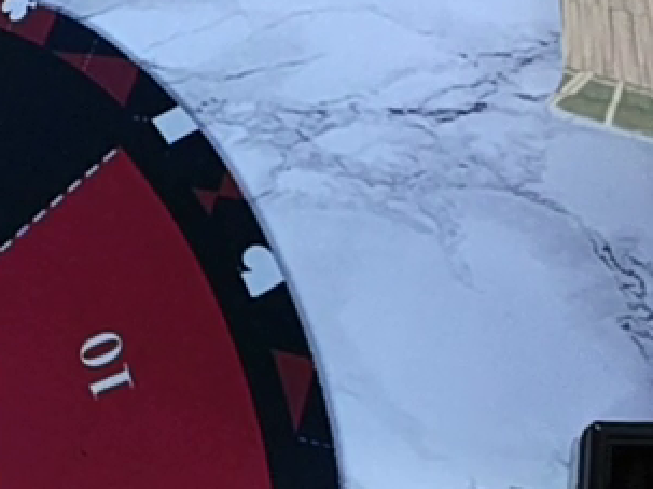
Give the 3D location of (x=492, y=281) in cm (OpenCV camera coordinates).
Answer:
(4.7, 1.0, 20.7)

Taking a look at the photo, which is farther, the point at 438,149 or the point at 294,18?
the point at 294,18

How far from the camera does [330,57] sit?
0.24 meters

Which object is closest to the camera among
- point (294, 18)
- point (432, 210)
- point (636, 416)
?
point (636, 416)

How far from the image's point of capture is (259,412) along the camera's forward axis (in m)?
0.20

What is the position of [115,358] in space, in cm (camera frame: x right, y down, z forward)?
(-6.2, 3.4, 21.2)

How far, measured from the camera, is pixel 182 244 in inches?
8.72

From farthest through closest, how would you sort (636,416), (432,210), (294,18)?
(294,18) > (432,210) > (636,416)

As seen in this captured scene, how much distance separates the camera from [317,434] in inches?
7.80

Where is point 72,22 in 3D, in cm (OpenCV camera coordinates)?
(-9.4, -8.3, 25.7)

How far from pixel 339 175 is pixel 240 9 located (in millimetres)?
74

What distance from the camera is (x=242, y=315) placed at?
8.34 inches

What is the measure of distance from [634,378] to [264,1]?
0.560ft

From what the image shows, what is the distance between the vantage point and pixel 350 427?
7.84 inches

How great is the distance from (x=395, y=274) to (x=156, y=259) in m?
0.07

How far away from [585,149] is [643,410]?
0.08 metres

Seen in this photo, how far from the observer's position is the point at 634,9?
0.20 m

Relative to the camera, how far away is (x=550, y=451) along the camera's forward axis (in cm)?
19.0

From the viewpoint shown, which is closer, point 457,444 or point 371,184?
point 457,444

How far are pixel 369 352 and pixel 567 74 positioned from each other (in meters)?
0.09

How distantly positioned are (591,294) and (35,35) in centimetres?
21.3

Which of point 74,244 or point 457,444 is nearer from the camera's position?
point 457,444

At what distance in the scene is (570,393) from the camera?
19.4 centimetres
